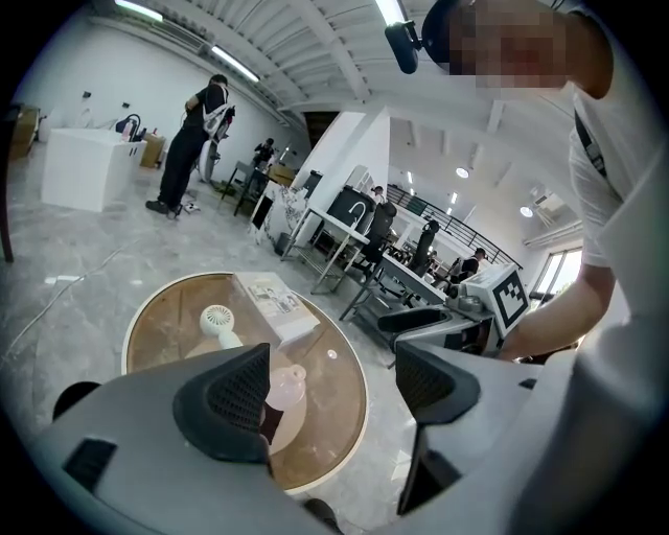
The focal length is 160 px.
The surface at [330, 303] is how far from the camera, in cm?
172.8
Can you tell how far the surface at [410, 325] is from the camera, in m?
0.218
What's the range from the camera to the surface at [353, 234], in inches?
60.7
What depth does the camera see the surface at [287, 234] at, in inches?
86.5
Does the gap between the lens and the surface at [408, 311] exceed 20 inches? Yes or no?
No
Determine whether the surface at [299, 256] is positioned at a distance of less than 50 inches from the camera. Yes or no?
No
